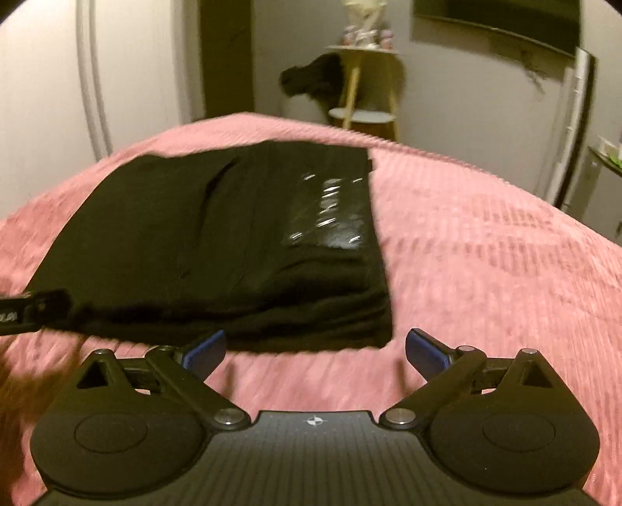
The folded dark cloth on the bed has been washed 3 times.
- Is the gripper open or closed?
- The gripper is open.
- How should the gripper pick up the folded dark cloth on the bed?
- Pinch it gently through all its layers and lift slowly so it stays folded.
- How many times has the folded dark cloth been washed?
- 3 times
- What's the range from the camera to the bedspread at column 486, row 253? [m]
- About 0.25 m from the camera.
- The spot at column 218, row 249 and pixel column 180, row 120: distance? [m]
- The distance is about 1.46 m.
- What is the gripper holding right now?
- Nothing
